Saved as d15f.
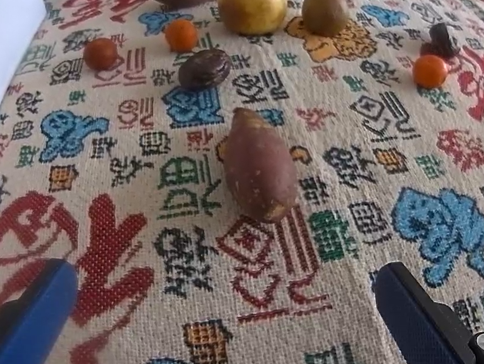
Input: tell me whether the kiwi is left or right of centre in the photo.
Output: right
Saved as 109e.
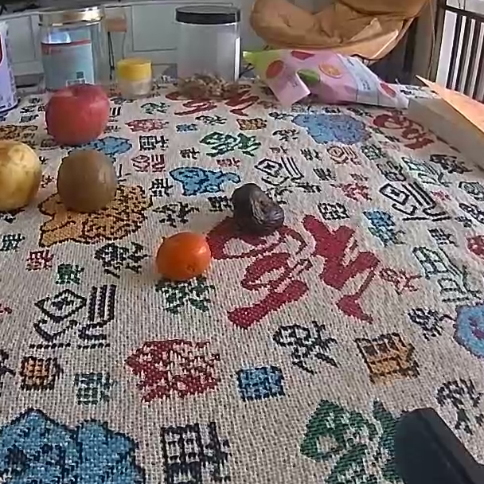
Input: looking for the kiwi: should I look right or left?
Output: left
